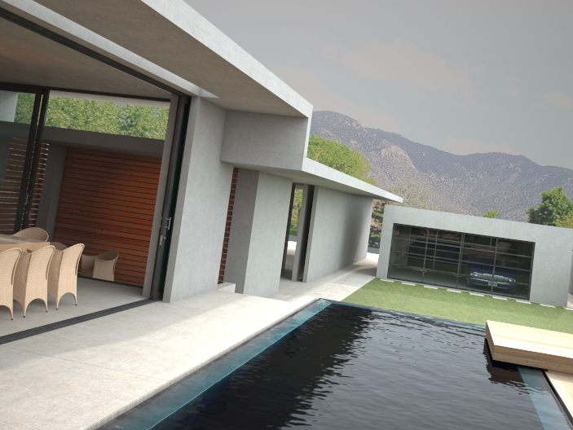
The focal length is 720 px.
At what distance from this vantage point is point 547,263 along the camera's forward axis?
26.4m

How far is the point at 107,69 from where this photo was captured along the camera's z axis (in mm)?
9669

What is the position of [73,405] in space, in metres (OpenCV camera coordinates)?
(-1.70, 1.51, 5.92)

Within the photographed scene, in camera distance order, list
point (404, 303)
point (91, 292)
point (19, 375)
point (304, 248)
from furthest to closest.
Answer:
point (304, 248) > point (404, 303) > point (91, 292) > point (19, 375)

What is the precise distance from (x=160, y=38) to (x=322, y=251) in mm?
17703

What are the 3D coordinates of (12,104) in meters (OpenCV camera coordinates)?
(-5.00, -2.01, 12.91)

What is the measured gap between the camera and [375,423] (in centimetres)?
663

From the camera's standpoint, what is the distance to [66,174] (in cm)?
1675

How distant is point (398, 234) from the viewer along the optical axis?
27.7 m

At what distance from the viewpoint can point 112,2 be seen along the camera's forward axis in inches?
228

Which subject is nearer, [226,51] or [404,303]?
[226,51]

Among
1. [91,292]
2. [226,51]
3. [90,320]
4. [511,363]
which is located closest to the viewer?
[226,51]

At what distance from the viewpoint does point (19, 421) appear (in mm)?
5385

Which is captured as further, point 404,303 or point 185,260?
point 404,303

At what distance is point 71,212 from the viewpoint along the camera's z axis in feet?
54.8

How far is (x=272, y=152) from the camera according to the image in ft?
40.9

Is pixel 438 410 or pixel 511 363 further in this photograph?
pixel 511 363

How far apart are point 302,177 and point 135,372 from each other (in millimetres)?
9317

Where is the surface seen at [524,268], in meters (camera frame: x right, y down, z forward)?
(8.66, 1.91, 26.74)

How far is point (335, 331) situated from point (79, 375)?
4.90 m

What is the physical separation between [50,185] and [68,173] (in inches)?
20.1

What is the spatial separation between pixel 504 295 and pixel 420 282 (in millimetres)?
3048

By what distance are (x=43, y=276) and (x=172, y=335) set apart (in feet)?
5.85
